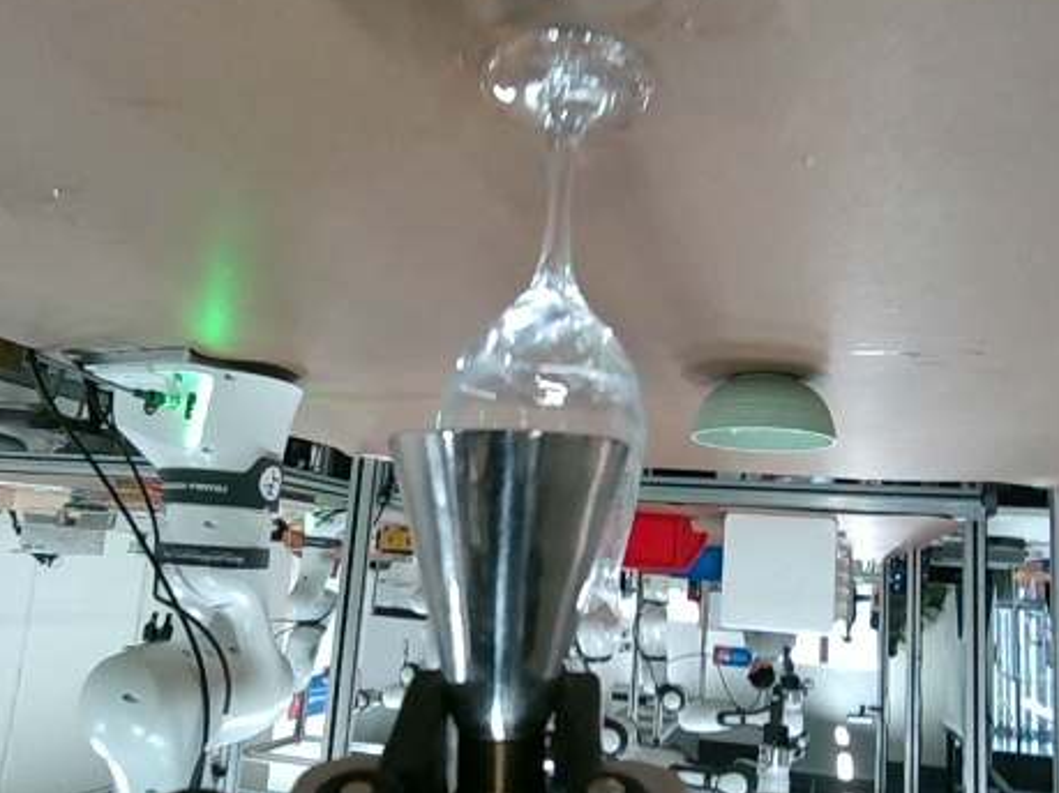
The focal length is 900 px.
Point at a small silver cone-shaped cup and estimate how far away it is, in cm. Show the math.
Position in the image: (508, 503)
Edges: (511, 432), (511, 738)
Size in pixels = 738 - 432 = 306 px
Real size ~ 4.9 cm
Depth = focal length * real size / size in pixels = 900 * 4.9 / 306 = 14.4 cm
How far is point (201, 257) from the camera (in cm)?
59.8
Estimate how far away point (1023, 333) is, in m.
0.641
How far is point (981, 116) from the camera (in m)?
0.358
